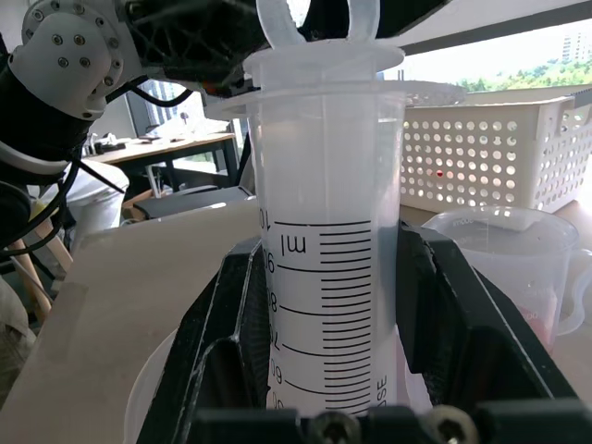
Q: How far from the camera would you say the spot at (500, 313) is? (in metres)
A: Maybe 0.063m.
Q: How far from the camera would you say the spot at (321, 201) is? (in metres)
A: Maybe 0.078m.
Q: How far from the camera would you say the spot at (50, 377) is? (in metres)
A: Maybe 0.261m.
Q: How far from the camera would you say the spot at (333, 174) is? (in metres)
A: Maybe 0.077m.
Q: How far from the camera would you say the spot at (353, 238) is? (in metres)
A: Maybe 0.080m.
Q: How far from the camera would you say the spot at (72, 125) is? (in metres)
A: Maybe 0.232m.
